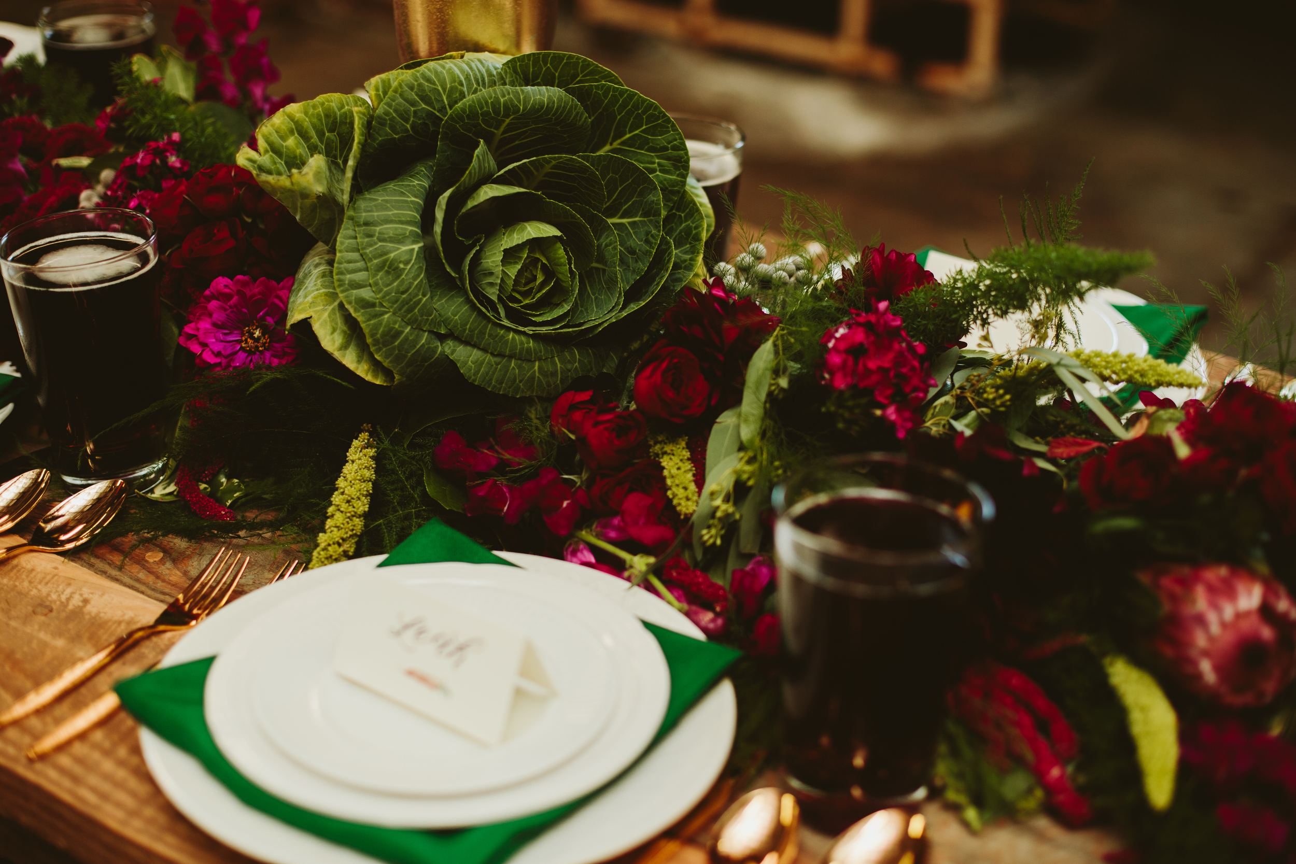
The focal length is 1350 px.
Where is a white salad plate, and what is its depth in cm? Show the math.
Pixel: (445, 808)
Edge pixels: (215, 738), (666, 684)
Size in pixels = sqrt((666 - 215)^2 + (738 - 684)^2) = 454 px
True size: about 18.2 cm
Distance = focal length * true size / size in pixels = 1350 * 18.2 / 454 = 54.1 cm
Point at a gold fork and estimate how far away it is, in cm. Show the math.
Pixel: (109, 701)
Edge pixels: (29, 758), (301, 564)
Size in pixels = sqrt((301 - 29)^2 + (758 - 564)^2) = 334 px
True size: about 15.1 cm
Distance = focal length * true size / size in pixels = 1350 * 15.1 / 334 = 61.0 cm
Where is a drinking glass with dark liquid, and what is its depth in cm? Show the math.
Pixel: (870, 624)
Edge pixels: (844, 826), (890, 453)
Size in pixels = sqrt((890 - 844)^2 + (826 - 453)^2) = 376 px
True size: about 15.6 cm
Distance = focal length * true size / size in pixels = 1350 * 15.6 / 376 = 56.0 cm
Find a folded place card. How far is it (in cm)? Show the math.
Pixel: (437, 660)
Edge pixels: (346, 621), (546, 696)
Size in pixels = sqrt((546 - 346)^2 + (696 - 621)^2) = 214 px
True size: about 8.9 cm
Distance = focal length * true size / size in pixels = 1350 * 8.9 / 214 = 56.1 cm
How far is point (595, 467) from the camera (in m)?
0.730
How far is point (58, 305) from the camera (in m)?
0.758
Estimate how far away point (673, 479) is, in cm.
72.0
